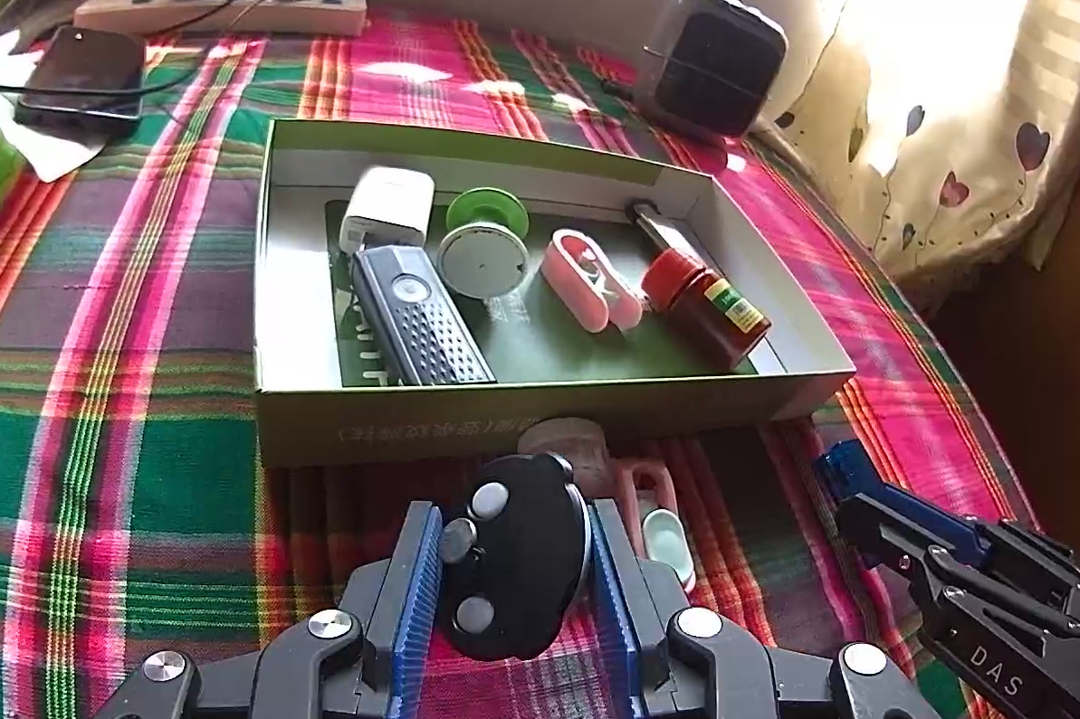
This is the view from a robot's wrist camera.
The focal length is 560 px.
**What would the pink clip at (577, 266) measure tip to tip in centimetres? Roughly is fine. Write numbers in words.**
Five centimetres

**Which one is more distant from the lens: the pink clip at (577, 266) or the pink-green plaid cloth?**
The pink clip

